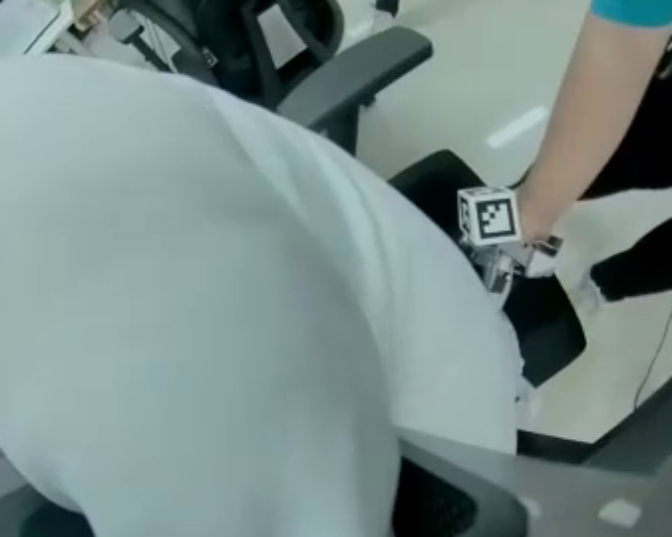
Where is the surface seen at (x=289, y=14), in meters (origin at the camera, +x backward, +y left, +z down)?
(-0.630, 0.084, -0.633)

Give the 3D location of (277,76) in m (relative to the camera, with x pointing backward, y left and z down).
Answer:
(-0.737, 0.138, -0.522)

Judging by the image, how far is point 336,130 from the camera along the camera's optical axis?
1.493ft

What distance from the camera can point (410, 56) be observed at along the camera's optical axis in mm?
377

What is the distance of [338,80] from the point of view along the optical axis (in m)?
0.394

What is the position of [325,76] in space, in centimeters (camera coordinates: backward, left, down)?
(-40.4, 0.6, -27.8)

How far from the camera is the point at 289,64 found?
0.757 meters

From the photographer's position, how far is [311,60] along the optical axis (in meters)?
0.770

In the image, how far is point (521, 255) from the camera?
424 mm

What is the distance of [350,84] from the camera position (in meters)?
0.385

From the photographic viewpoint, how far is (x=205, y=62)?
667 mm

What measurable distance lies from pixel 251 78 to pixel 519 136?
3.533 ft

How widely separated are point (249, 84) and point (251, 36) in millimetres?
149

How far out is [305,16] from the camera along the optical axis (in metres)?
0.693
